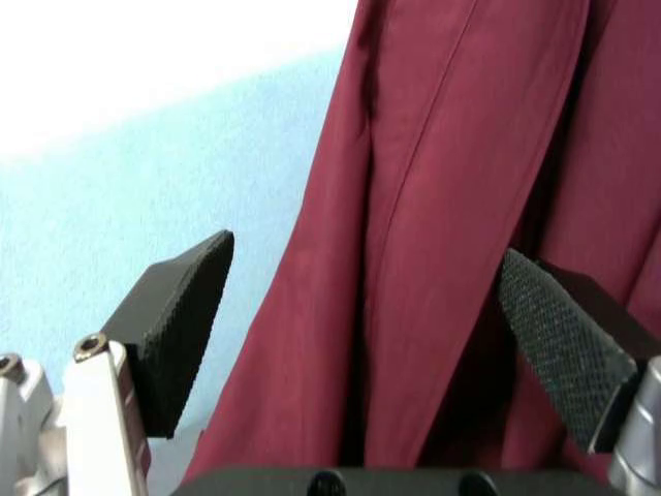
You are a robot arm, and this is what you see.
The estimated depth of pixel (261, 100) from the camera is 48.1 centimetres.
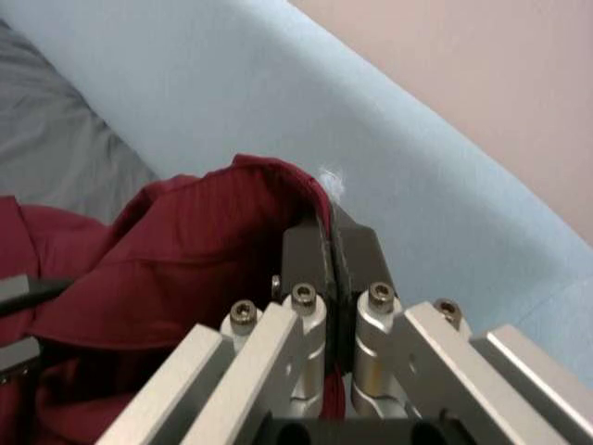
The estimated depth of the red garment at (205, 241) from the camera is 15.0 centimetres.
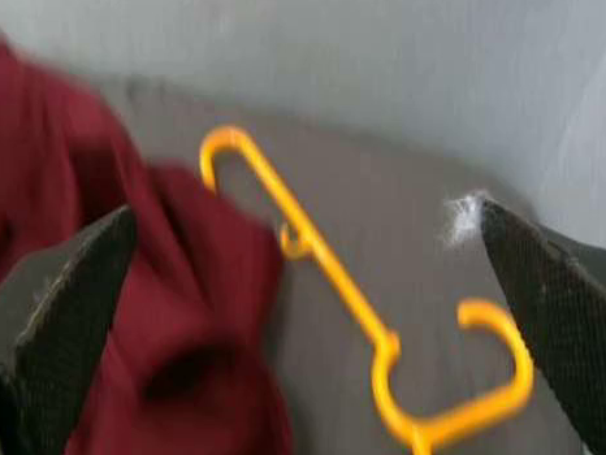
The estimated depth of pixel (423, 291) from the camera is 41.4 centimetres.
